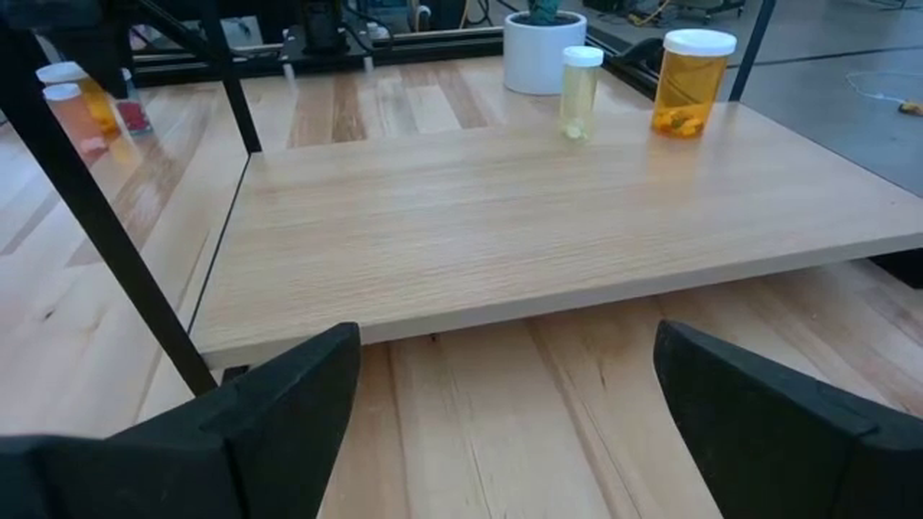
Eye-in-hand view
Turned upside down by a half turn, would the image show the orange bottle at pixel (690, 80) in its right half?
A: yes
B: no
B
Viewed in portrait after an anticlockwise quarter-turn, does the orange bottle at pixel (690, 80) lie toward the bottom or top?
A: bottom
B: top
B
